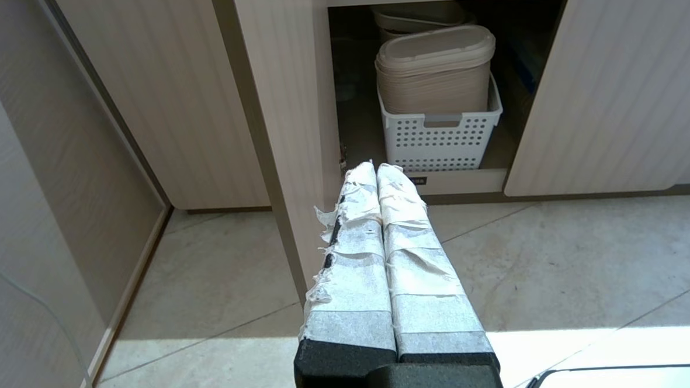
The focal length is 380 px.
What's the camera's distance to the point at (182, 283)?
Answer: 33.2 in
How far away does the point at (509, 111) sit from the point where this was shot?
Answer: 38.8 in
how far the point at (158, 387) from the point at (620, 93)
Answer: 41.1 in
